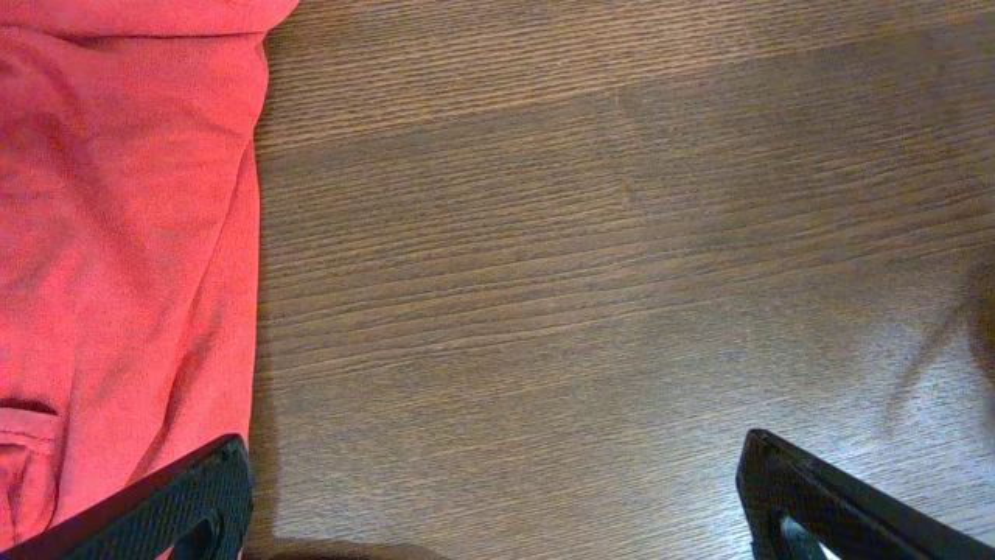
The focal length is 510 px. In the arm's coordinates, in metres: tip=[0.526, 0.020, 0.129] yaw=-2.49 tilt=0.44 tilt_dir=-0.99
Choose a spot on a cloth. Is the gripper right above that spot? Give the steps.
Cloth: at (132, 75)
Going straight down, the gripper lands at: (486, 350)
Error right in the image ≈ -0.143 m
Error up in the image ≈ 0.113 m
Image right, in the arm's axes = (cos(yaw), sin(yaw)) = (cos(-2.49), sin(-2.49)) = (-0.795, -0.606)
Image up, in the arm's axes = (-sin(yaw), cos(yaw)) = (0.606, -0.795)
Move = error right × image right + error up × image up = -0.143 × (-0.795, -0.606) + 0.113 × (0.606, -0.795) = (0.182, -0.003) m
New position = tip + move = (0.526, 0.020) + (0.182, -0.003) = (0.708, 0.017) m
Length of the move = √(0.182² + (-0.003)²) = 0.182 m
Lined up (within 0.02 m)? 0.182 ≥ 0.02, so no
